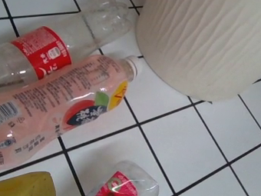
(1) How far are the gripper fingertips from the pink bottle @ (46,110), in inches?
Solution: 9.4 inches away.
